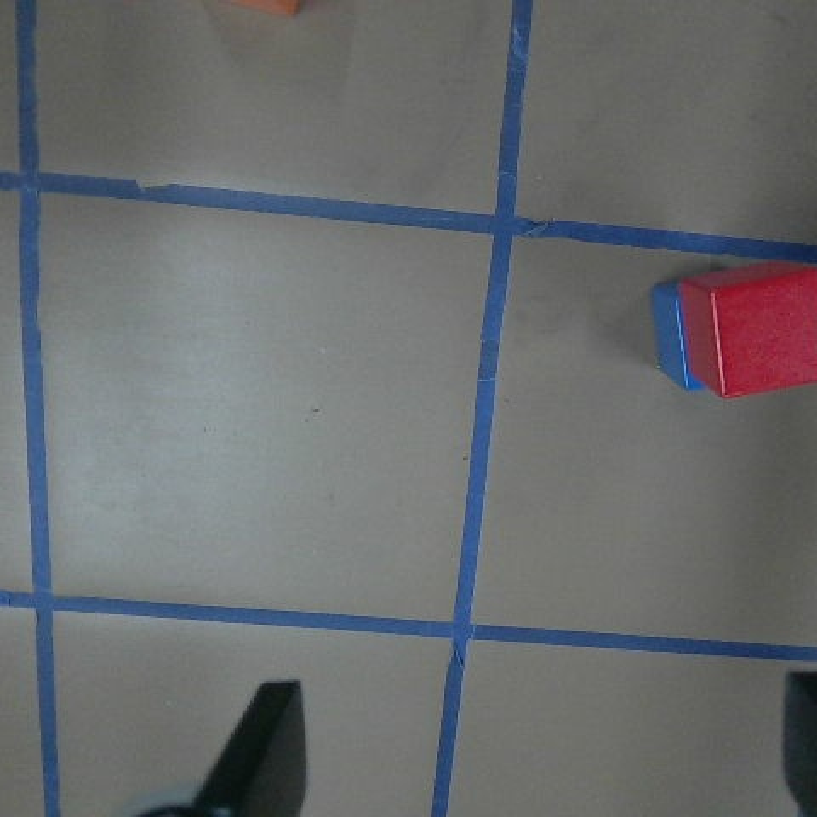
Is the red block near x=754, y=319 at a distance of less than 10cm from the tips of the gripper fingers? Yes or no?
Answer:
no
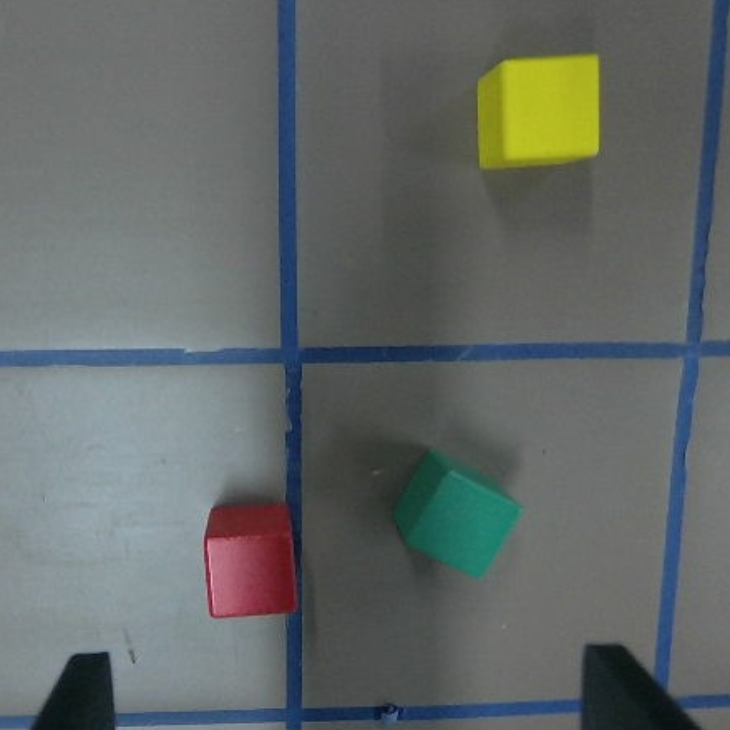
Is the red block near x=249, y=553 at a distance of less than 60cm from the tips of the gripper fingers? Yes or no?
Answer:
yes
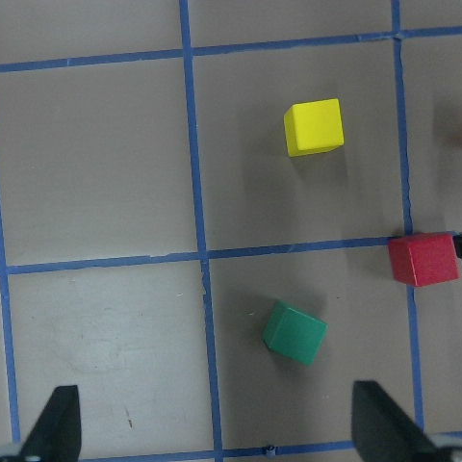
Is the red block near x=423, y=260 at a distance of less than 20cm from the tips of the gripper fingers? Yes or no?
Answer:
no
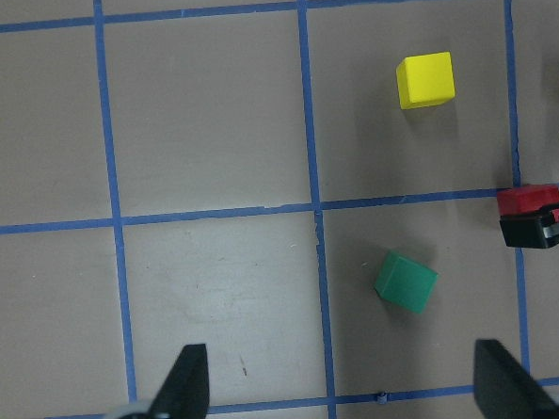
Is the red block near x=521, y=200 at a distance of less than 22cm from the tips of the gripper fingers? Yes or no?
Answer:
no
